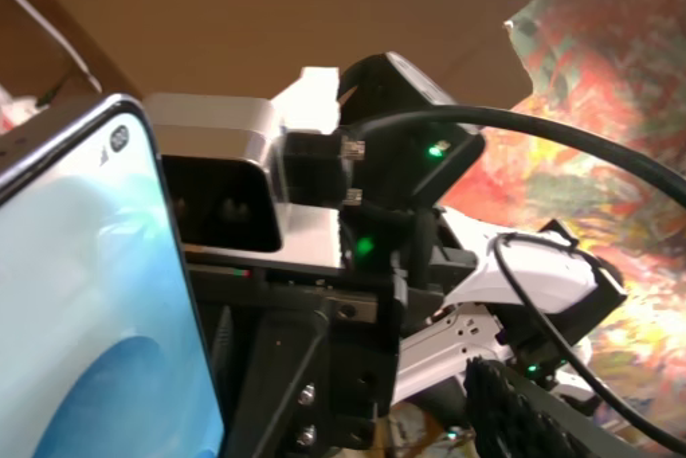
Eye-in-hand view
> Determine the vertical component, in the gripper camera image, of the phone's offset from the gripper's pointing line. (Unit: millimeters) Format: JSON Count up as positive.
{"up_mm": 36}
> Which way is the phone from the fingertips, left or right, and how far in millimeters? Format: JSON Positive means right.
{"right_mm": -30}
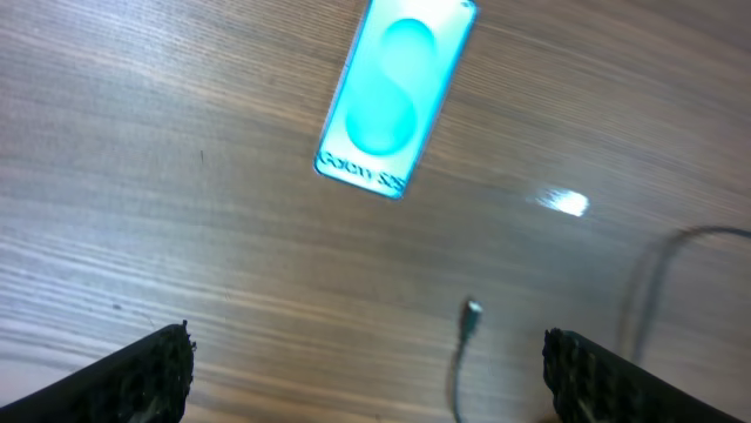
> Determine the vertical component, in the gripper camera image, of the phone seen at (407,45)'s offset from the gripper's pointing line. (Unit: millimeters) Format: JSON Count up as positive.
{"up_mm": 61}
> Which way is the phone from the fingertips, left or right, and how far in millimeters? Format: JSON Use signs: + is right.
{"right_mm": 22}
